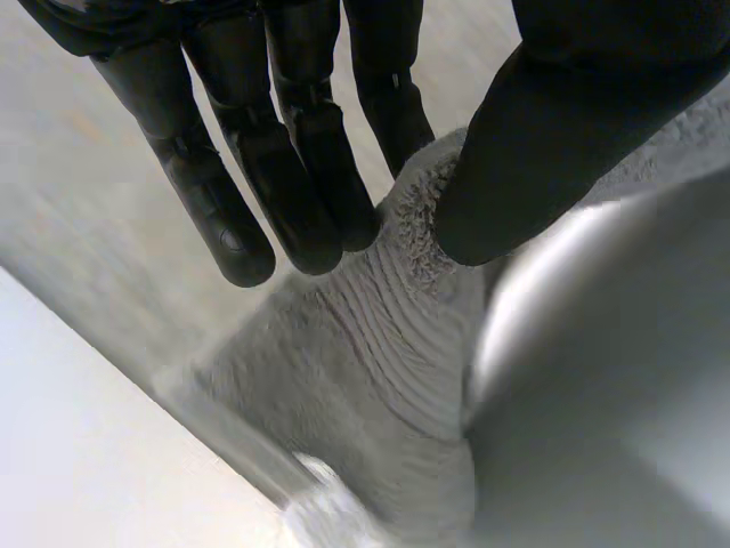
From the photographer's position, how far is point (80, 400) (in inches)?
21.83

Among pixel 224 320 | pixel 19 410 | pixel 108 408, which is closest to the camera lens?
pixel 19 410

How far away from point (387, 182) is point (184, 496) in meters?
0.488

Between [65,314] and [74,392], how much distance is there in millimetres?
142

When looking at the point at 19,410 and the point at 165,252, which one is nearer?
the point at 19,410

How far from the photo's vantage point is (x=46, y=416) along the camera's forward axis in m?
0.511

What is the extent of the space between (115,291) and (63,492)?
0.283 meters

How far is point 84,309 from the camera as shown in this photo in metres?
0.644

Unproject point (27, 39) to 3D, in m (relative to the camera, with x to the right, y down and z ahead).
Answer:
(-0.472, -0.333, 0.620)

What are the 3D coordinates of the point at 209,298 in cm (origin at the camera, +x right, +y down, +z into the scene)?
(-22.7, 3.0, 64.8)

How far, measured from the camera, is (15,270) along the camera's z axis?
0.638 meters

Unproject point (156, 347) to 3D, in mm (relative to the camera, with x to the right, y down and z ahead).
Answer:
(-305, 102, 650)

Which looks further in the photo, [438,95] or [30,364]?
[438,95]

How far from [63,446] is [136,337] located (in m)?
0.188

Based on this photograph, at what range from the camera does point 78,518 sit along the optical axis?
43.2 centimetres

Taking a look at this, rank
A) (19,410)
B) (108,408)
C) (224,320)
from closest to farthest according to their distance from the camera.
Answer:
1. (19,410)
2. (108,408)
3. (224,320)

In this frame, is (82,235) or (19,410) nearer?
(19,410)

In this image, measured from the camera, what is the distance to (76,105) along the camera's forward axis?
0.627 meters

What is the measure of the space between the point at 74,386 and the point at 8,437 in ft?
0.322

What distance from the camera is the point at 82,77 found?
625 millimetres

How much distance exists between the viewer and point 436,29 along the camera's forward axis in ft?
2.086

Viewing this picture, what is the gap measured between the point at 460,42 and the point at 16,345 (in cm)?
71.4

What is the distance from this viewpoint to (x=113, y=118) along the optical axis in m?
0.629
